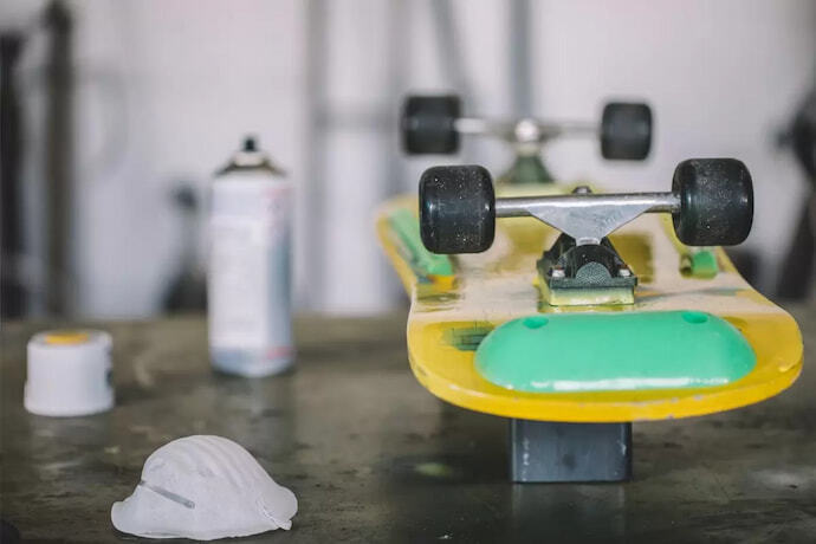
(1) What's the camera depth reading for the small paint cap seen at [69, 373] in m? Answer in JSON.
Solution: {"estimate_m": 1.31}
(2) Work out whether the spray paint can seen at [250, 265] or the yellow skateboard deck seen at [518, 292] is the more distant one. Answer in JSON.
Solution: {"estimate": "spray paint can"}
(3) Depth of the skateboard seen at [585, 308] from the viewer in m? Answer in JSON.
Solution: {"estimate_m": 1.16}
